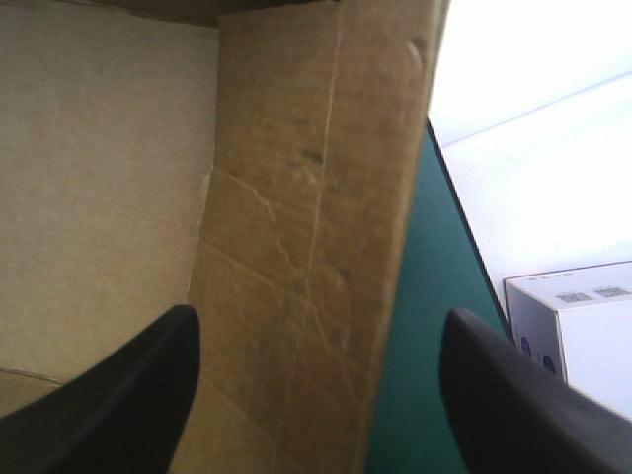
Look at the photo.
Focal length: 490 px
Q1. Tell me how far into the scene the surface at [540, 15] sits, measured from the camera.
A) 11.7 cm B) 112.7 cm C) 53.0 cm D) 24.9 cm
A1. D) 24.9 cm

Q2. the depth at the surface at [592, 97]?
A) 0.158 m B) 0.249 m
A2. B) 0.249 m

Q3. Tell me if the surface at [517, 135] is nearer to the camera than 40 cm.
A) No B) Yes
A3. B) Yes

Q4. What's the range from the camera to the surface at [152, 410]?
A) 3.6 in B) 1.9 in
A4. A) 3.6 in

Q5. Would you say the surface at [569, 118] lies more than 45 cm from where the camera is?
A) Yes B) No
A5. B) No

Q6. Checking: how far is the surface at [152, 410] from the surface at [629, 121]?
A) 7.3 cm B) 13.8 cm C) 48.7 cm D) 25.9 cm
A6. D) 25.9 cm

